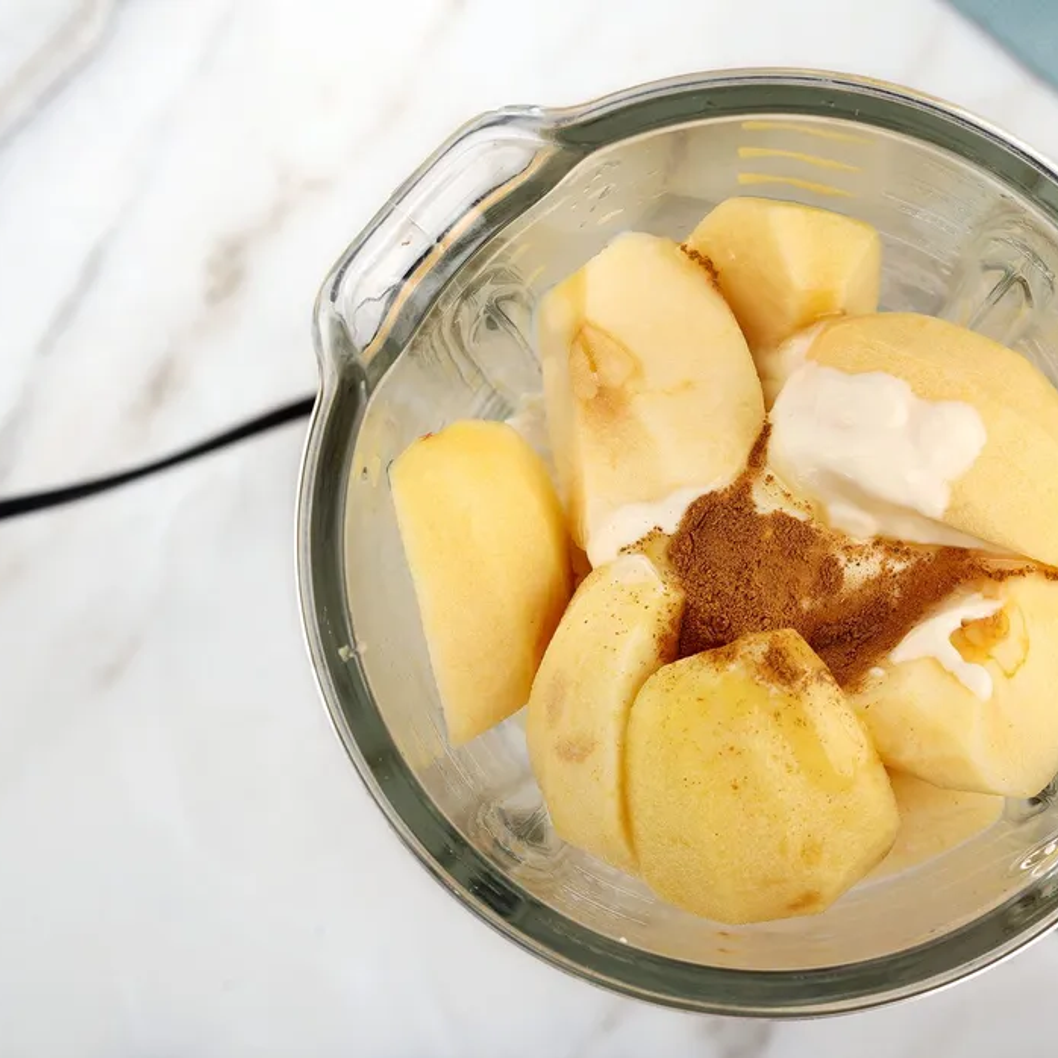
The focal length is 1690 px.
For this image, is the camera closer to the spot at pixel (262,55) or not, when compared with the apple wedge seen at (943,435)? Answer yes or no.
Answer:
No
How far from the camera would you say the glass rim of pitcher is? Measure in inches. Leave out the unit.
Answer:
11.2
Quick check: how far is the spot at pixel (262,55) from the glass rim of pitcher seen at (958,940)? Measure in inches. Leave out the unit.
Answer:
9.0
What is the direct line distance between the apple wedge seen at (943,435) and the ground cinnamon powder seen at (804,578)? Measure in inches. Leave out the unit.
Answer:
1.4
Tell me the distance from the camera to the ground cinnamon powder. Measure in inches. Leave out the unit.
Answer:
11.1
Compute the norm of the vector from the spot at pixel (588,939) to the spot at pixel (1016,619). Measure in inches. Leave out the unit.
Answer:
3.6
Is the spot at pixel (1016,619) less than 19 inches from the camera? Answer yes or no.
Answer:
Yes
